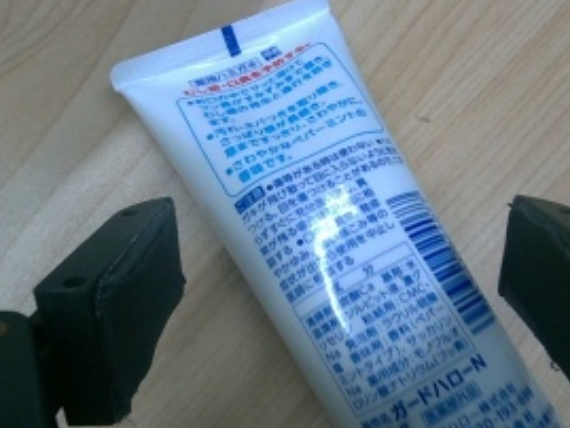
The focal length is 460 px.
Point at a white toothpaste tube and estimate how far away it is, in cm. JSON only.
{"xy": [248, 98], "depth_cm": 11.3}
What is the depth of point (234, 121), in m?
0.109
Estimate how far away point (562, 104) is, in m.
0.138
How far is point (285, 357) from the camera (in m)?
0.114
